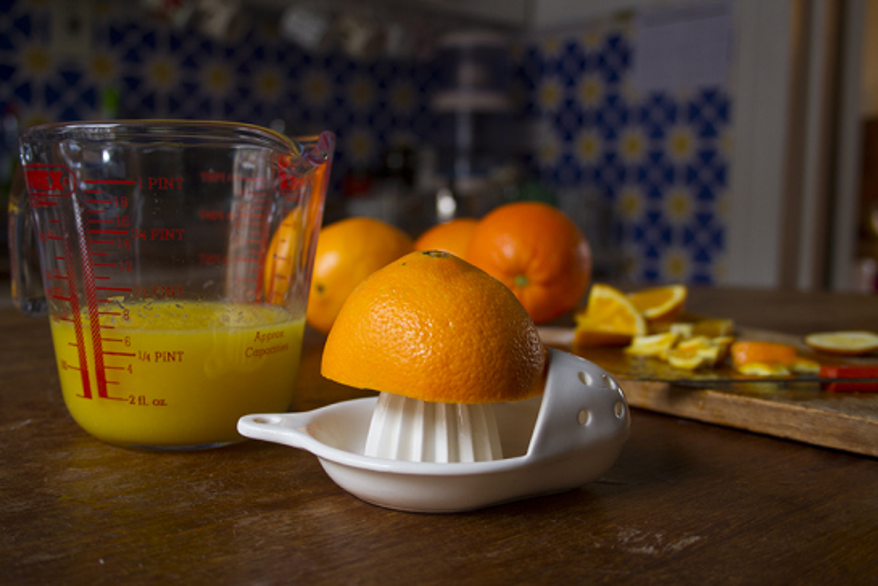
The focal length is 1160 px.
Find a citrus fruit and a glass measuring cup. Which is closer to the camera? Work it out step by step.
Citrus fruit: at (435, 335), depth ~ 43.6 cm
Glass measuring cup: at (168, 269), depth ~ 51.1 cm
Comparison: 43.6 < 51.1
Closer to the camera: citrus fruit
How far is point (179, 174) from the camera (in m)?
0.504
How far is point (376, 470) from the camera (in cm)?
42.6
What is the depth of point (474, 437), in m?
0.463
